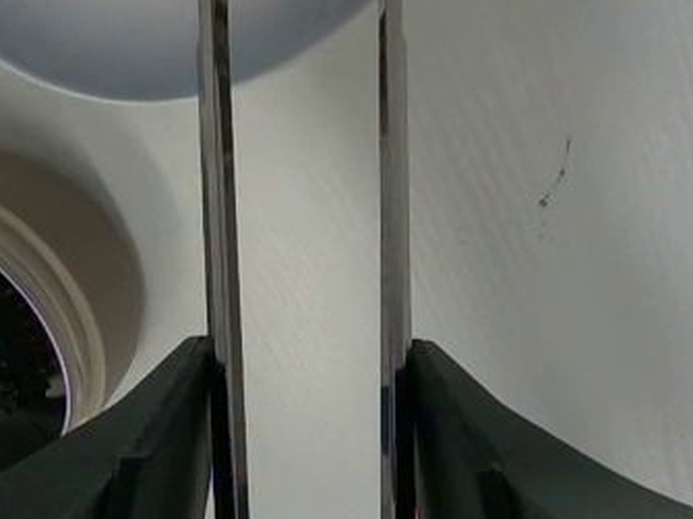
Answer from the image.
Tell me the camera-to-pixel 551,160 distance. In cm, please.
24.6 cm.
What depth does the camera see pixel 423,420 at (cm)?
12.3 cm.
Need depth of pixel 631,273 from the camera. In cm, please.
25.8 cm.
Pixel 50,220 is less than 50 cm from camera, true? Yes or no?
Yes.
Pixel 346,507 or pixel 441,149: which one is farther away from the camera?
Pixel 346,507.
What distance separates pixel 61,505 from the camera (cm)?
7.3 cm.
